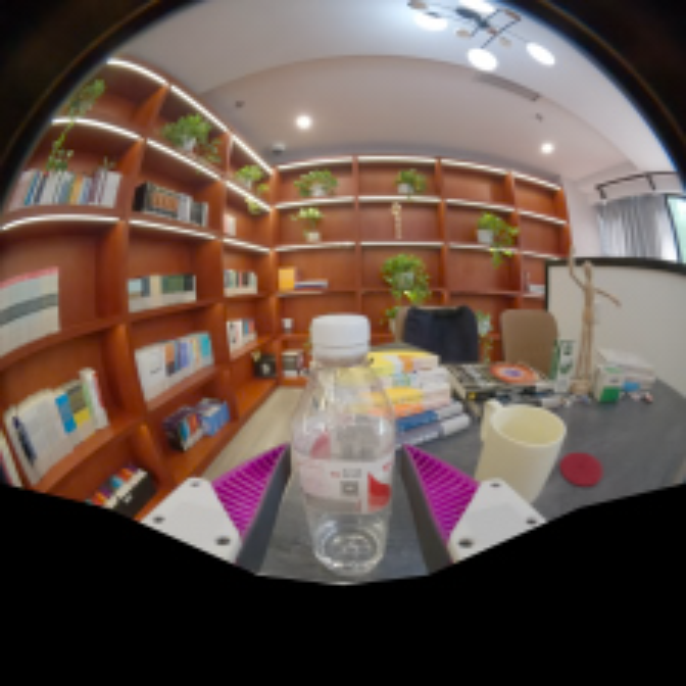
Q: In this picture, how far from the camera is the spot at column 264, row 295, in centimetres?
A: About 245.5 cm.
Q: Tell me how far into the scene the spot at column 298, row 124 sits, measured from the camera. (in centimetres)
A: About 163.8 cm.
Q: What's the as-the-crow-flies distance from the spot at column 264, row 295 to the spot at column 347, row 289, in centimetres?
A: About 78.8 cm.
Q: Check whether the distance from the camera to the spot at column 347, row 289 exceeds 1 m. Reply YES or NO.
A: YES.
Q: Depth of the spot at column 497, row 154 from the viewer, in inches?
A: About 71.8 in.
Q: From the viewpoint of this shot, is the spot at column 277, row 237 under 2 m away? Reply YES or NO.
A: NO.
